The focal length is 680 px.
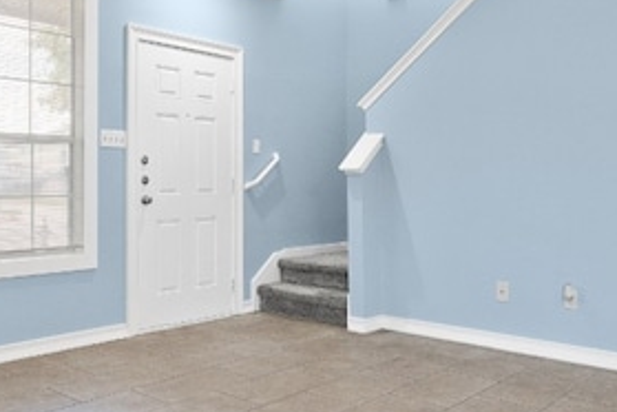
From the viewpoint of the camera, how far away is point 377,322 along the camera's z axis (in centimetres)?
484

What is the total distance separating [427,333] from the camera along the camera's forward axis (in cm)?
470

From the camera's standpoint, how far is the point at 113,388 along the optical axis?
344 centimetres

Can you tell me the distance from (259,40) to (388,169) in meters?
1.61

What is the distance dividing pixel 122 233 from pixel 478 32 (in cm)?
268

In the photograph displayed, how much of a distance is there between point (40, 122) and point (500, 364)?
310 cm

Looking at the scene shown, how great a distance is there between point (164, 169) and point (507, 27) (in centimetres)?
248

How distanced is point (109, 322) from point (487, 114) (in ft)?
9.23

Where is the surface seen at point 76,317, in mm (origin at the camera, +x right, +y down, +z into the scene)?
(-1489, 709, 4240)

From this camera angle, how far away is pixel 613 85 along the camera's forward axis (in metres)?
3.93

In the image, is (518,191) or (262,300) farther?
(262,300)

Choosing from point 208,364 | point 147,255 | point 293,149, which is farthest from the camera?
point 293,149

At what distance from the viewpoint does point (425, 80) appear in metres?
4.65

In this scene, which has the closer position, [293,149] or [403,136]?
[403,136]

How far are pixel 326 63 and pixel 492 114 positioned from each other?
219 cm

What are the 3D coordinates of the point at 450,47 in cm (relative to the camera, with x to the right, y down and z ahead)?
(93, -106, 453)

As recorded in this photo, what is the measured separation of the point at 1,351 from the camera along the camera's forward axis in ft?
12.6

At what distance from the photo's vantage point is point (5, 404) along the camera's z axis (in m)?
3.17

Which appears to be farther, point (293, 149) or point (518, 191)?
point (293, 149)

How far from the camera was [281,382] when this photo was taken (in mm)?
3622

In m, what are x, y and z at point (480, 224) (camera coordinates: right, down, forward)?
(1.09, 0.11, 4.46)

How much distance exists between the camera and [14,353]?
12.8ft

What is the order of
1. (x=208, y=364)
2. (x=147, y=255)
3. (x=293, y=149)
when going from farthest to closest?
(x=293, y=149)
(x=147, y=255)
(x=208, y=364)
